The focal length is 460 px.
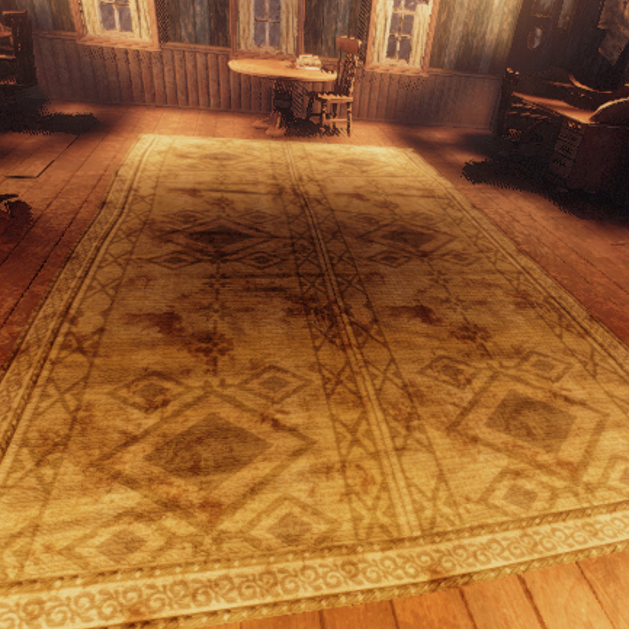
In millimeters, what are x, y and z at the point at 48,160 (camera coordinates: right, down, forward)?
(-2598, -1528, 4820)

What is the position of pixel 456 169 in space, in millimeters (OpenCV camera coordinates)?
(1843, -1868, 5790)

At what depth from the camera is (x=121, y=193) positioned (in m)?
4.21

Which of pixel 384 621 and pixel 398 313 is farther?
pixel 398 313

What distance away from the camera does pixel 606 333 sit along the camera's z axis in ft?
9.51

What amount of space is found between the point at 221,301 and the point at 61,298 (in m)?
0.90

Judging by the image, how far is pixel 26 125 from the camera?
227 inches

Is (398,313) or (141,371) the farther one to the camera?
(398,313)

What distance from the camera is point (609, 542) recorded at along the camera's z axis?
173 cm

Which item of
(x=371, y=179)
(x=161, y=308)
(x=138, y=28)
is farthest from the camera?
(x=138, y=28)

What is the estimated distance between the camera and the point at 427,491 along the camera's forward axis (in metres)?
1.88

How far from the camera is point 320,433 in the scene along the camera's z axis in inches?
82.7

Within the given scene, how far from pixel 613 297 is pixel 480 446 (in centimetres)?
213

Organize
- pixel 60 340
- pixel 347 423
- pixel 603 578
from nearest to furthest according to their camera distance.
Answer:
pixel 603 578
pixel 347 423
pixel 60 340

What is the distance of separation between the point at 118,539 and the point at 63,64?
7.14m

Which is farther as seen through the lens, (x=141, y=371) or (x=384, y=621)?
(x=141, y=371)

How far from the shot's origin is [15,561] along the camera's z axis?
1.62m

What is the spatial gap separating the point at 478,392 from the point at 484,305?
88 centimetres

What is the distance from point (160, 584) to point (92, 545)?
288 millimetres

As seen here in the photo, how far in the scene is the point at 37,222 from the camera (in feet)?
12.2

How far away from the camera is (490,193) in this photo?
16.7 ft

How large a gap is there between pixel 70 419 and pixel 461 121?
7745 millimetres

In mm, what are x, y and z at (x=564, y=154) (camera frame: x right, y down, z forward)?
(2896, -1849, 5099)
